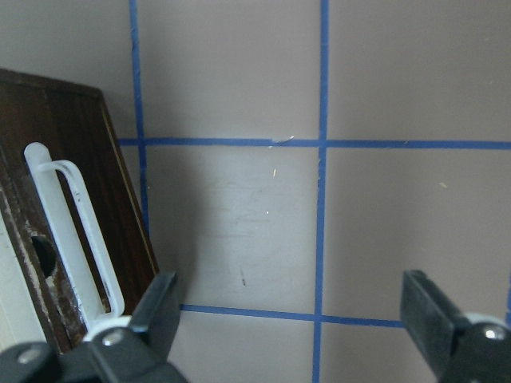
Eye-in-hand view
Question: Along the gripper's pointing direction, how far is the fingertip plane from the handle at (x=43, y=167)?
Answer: 185 millimetres.

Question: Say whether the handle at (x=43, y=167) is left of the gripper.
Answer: Yes.

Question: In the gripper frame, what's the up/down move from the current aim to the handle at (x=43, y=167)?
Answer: Up 20 millimetres.

